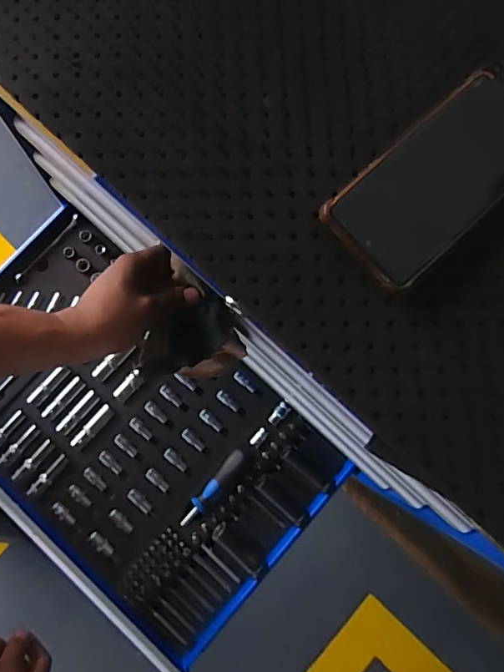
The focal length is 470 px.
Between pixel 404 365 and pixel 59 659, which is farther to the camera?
pixel 59 659

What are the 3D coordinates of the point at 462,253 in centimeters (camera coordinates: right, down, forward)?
(13.7, -6.1, 34.8)

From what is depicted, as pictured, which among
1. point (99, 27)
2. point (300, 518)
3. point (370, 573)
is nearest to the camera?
point (99, 27)

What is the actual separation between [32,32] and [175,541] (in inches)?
25.02

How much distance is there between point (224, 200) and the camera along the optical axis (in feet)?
1.094

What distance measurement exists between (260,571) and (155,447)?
220 mm

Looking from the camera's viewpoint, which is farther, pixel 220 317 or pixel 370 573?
pixel 370 573

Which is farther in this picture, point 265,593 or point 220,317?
point 265,593

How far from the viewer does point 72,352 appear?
0.375m

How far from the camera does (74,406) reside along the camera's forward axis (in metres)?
0.665

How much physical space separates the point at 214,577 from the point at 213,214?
22.46 inches

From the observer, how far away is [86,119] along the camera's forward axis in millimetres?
311

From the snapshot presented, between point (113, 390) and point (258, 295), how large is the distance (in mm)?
418

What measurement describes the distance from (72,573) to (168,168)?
0.588m

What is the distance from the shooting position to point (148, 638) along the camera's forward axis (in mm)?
669

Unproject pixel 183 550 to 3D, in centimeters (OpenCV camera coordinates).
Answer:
(-10.8, 29.2, 67.4)

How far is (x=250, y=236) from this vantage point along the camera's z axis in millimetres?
335

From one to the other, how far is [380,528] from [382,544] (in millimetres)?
37

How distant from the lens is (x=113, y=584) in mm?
654

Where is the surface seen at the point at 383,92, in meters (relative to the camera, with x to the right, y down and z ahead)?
(0.095, -0.191, 0.367)

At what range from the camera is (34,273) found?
661 millimetres

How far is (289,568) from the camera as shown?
1.349 metres

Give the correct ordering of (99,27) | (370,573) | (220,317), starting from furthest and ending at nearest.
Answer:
(370,573), (220,317), (99,27)
